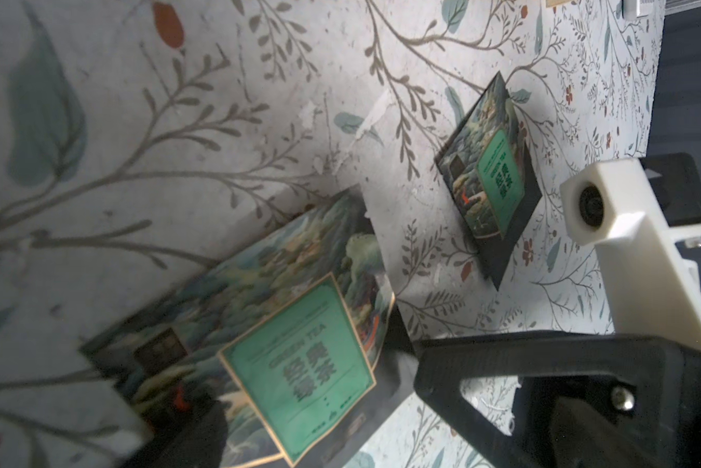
(1) Determine if the end effector, advanced 40 millimeters along its pointing direction, would still be short of the green tea bag at <290, 367>. (yes/no)
Solution: no
(2) how to center the jaws on the green tea bag at <290, 367>? left or right, up or down, how much
[millimeters] A rough figure will do.
Solution: left by 29 millimeters / up by 2 millimeters
